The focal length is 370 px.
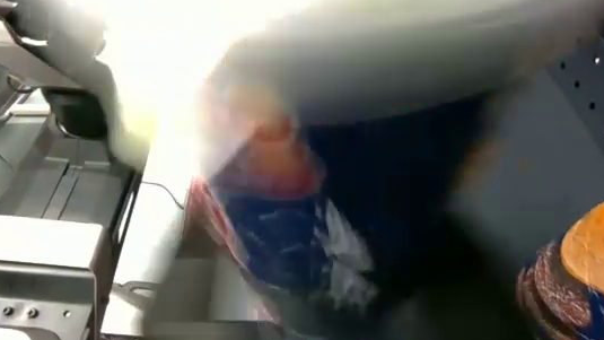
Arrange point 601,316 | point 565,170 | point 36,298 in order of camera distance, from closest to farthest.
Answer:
point 601,316 < point 565,170 < point 36,298

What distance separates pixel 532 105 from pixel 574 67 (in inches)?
2.03

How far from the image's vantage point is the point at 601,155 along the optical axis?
28.3 centimetres

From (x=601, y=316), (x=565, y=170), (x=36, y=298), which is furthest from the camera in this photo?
(x=36, y=298)

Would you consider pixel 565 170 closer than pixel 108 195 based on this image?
Yes

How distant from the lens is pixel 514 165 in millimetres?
281

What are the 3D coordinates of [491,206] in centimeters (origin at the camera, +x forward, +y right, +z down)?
(26.2, 13.0, 2.5)

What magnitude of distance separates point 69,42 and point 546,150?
43.3cm

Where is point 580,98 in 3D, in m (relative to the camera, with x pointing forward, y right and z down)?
(0.309, 0.224, -0.058)

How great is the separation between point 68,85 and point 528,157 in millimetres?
447

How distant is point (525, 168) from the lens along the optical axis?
0.278 meters

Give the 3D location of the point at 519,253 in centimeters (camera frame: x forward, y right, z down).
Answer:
(24.0, 13.6, 5.2)

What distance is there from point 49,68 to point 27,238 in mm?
186

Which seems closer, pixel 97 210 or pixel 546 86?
pixel 546 86

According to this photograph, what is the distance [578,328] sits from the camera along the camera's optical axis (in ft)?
0.515

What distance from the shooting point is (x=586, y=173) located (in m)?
0.273

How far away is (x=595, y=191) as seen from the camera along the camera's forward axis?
264mm

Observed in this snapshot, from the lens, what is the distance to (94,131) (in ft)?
1.479

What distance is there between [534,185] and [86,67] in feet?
1.404

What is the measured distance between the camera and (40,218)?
1.318ft

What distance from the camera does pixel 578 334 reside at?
6.20 inches

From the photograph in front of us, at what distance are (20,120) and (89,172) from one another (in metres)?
1.340

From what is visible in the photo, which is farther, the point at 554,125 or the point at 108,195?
the point at 108,195
